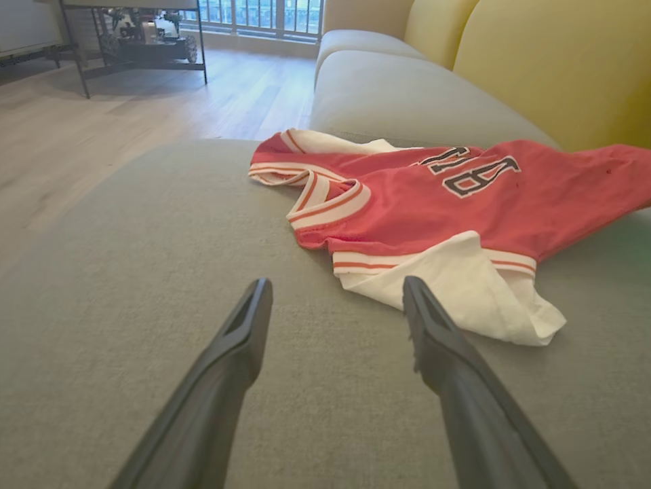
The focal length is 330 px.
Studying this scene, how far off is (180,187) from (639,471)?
15.96 inches

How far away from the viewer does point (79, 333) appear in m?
0.20

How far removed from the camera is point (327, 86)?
902 millimetres

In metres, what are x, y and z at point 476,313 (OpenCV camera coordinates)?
(0.096, 0.044, 0.209)

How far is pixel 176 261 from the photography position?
0.812 ft

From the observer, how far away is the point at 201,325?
208 millimetres

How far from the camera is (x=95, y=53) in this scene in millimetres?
2205

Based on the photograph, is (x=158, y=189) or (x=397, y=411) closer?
(x=397, y=411)

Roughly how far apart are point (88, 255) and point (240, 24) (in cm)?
357.2

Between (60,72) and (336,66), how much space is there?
6.253ft

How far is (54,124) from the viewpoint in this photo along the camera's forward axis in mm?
1353

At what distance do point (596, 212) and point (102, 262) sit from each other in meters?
0.39

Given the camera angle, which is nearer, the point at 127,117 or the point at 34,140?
the point at 34,140

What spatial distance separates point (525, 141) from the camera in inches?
11.70

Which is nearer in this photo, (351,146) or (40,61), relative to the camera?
(351,146)

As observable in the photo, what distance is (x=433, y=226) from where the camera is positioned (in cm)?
27.0

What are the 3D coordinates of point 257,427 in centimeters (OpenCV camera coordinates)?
(-3.5, 9.3, 17.0)
